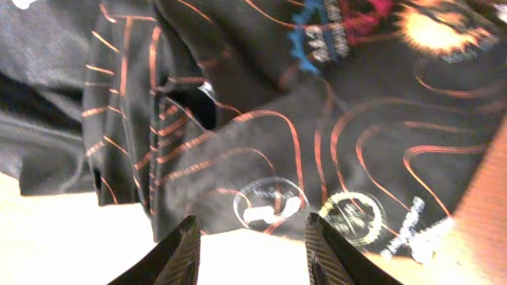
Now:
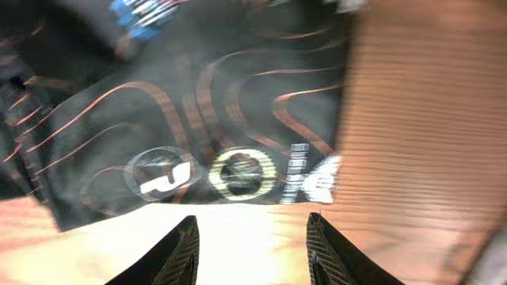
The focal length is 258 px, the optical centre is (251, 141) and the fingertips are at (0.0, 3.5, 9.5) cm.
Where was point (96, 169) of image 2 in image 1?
[210, 188]
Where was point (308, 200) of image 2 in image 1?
[412, 258]
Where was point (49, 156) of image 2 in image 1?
[172, 168]
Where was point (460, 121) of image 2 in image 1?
out of view
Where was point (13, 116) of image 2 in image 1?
[155, 124]
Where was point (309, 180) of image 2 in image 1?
[418, 238]
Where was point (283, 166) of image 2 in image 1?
[397, 218]
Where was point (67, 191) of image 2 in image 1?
[175, 205]
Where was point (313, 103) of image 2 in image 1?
[447, 162]
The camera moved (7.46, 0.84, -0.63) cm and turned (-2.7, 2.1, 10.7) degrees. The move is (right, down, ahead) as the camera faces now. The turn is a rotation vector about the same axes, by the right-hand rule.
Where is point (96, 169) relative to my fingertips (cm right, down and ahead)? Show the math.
Same point in image 1: (210, 188)
Lens distortion: small
Corrected for the turn = (210, 188) rotated by (2.7, -2.1, -10.7) degrees = (209, 183)
Disparity in x = 209 - 96 = 113 px
Pixels from centre = 209 - 251 = -42 px
Depth = (focal length * move right - pixels from centre * move ahead) / disparity = (258 * 7.46 - (-42) * (-0.63)) / 113 = (1924.68 - 26.46) / 113 = 1898.22 / 113 = 16.8 cm
Right of the camera = (x - centre x) * depth / focal length = (96 - 251) * 16.8 / 258 = -10.1 cm
Down from the camera = (y - centre y) * depth / focal length = (169 - 141) * 16.8 / 258 = 1.8 cm
Offset = (right, down, depth) - fingertips = (-10.1, 1.8, 16.8) - (0.0, 3.5, 9.5) = (-10.1, -1.7, 7.3) cm
Is that point where the fingertips would close? no
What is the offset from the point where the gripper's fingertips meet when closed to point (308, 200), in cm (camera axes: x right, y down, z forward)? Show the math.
Same point in image 1: (412, 258)
Lens distortion: small
Corrected for the turn = (412, 258) rotated by (2.7, -2.1, -10.7) degrees = (414, 212)
Disparity in x = 414 - 308 = 106 px
Pixels from centre = 414 - 251 = 163 px
Depth = (focal length * move right - pixels from centre * move ahead) / disparity = (258 * 7.46 - 163 * (-0.63)) / 106 = (1924.68 - (-102.69)) / 106 = 2027.37 / 106 = 19.1 cm
Right of the camera = (x - centre x) * depth / focal length = (308 - 251) * 19.1 / 258 = 4.2 cm
Down from the camera = (y - centre y) * depth / focal length = (200 - 141) * 19.1 / 258 = 4.4 cm
Offset = (right, down, depth) - fingertips = (4.2, 4.4, 19.1) - (0.0, 3.5, 9.5) = (4.2, 0.9, 9.6) cm
Is that point where the fingertips would close? no
